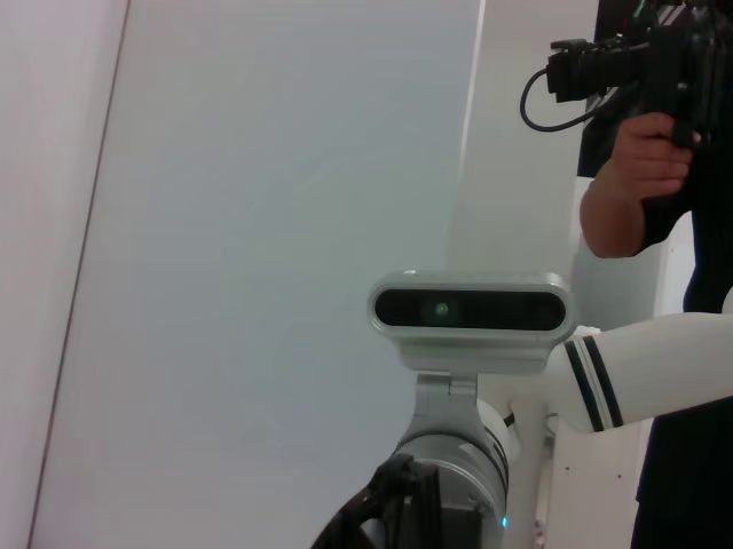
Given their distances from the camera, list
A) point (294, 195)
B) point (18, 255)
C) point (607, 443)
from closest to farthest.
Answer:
1. point (18, 255)
2. point (294, 195)
3. point (607, 443)

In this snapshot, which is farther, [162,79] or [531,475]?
[531,475]

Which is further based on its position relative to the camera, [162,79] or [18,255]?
[162,79]

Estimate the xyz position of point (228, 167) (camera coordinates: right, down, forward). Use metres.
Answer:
(-0.142, -0.121, 0.762)

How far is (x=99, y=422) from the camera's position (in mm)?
744

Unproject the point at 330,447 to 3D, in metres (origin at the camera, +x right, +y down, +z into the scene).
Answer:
(-0.029, 0.175, 0.719)

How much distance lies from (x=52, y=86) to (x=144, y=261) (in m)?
0.196

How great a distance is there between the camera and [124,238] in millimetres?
765

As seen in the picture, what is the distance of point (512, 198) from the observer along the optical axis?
5.437 ft

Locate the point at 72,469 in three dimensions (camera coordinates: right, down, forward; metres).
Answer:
(-0.300, 0.202, 0.740)

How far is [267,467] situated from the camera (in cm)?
72.2

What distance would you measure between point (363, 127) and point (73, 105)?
298 millimetres

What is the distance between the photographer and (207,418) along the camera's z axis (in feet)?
2.406

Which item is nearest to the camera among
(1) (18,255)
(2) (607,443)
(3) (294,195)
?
(1) (18,255)

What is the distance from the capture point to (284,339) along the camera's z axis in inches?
28.96

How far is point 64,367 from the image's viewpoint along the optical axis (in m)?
0.753

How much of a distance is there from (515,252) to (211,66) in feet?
3.542

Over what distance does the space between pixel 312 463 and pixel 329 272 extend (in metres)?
0.199

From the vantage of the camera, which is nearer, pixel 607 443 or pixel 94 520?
pixel 94 520

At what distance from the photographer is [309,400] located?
0.726 m

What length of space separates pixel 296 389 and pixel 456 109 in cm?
34.2

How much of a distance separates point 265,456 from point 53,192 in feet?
1.118

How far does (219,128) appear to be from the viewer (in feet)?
2.517
